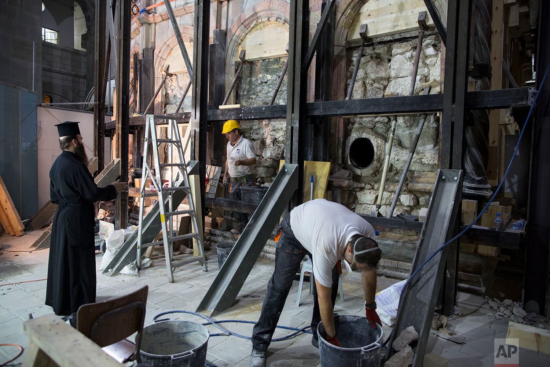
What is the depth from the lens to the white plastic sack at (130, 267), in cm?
488.5
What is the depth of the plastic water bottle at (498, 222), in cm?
379.7
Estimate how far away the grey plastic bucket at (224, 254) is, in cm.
516.4
